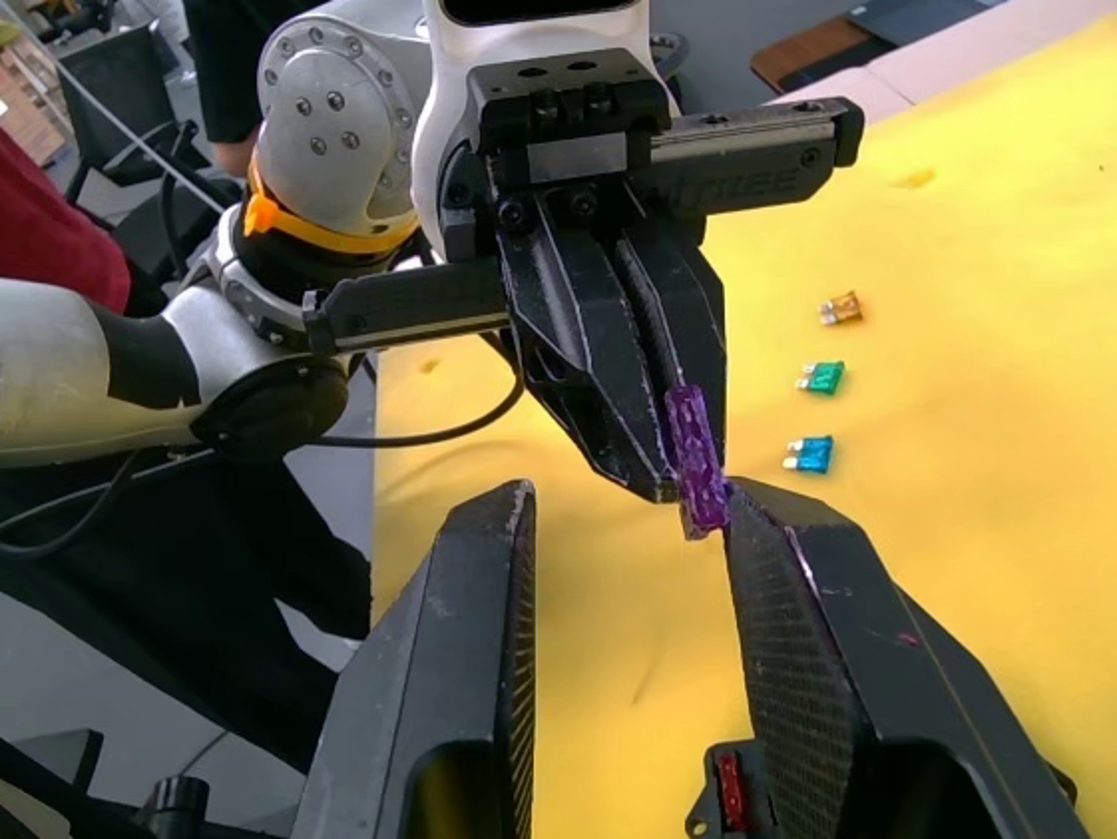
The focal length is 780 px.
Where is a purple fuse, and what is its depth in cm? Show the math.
Location: (701, 481)
Opposite edges: (687, 384), (708, 532)
Size in pixels = √((708 − 687)² + (532 − 384)²) = 149 px
Real size ≈ 2.0 cm
Depth = focal length × real size ÷ size in pixels = 780 × 2.0 ÷ 149 = 10.5 cm
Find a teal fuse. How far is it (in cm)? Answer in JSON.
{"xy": [825, 373], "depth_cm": 35.6}
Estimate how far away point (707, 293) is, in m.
0.123
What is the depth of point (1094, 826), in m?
0.209
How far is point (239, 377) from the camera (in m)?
0.311
